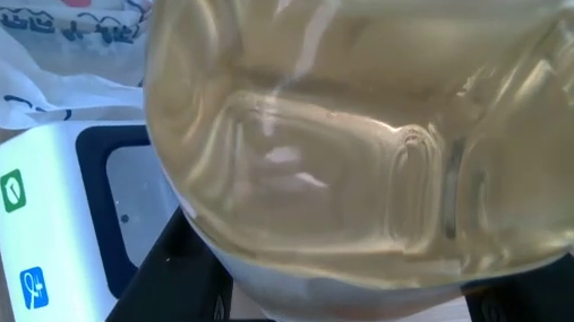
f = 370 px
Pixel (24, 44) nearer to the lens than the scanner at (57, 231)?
no

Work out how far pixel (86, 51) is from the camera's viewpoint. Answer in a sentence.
It's roughly 25.4 cm from the lens.

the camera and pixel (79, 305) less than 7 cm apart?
no

